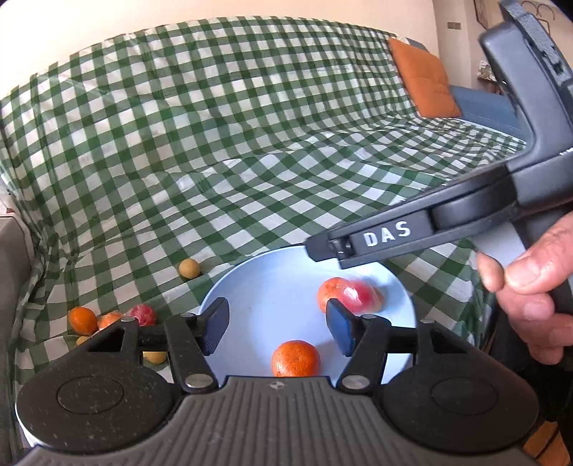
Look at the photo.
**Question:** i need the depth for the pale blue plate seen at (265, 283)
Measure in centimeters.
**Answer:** 29.2 centimeters.

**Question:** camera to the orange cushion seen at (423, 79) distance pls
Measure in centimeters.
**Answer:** 91.6 centimeters.

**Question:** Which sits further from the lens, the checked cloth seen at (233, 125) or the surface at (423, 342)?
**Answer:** The checked cloth seen at (233, 125).

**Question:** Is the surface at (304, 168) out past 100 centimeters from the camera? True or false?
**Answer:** False.

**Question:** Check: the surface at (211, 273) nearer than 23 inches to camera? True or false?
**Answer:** True.

